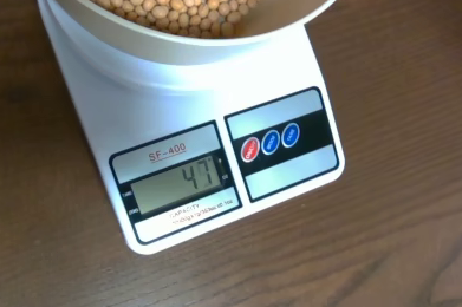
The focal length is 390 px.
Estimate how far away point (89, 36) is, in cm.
19.8
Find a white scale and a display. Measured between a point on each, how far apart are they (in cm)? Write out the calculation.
White scale: pixel (214, 134), depth ≈ 22.8 cm
Display: pixel (188, 180), depth ≈ 22.6 cm
Difference across the image ≈ 3.2 cm
Depth difference = 22.8 - 22.6 = 0.2 cm
Distance = sqrt(difference across the image^2 + depth difference^2) = sqrt(3.2^2 + 0.2^2) = 3.2 cm
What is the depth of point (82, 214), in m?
0.231
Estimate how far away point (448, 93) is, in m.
0.288
